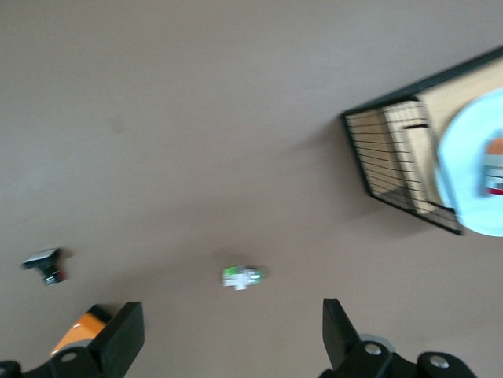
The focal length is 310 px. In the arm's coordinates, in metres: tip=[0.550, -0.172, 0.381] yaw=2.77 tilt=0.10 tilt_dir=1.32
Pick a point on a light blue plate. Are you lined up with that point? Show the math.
Light blue plate: at (477, 124)
Where the gripper would land: (245, 186)
Error right in the picture: about 0.293 m
Error up in the picture: about 0.100 m
Picture right, in the arm's axes = (cos(yaw), sin(yaw)) = (cos(2.77), sin(2.77)) = (-0.932, 0.363)
Picture up, in the arm's axes = (-sin(yaw), cos(yaw)) = (-0.363, -0.932)
Move = error right * picture right + error up * picture up = 0.293 * (-0.932, 0.363) + 0.100 * (-0.363, -0.932) = (-0.309, 0.013) m
Goal = tip + move = (0.550, -0.172) + (-0.309, 0.013) = (0.241, -0.159) m
Length of the move = sqrt((-0.309)^2 + 0.013^2) = 0.309 m
Lined up (within 0.02 m)? 0.309 >= 0.02, so no
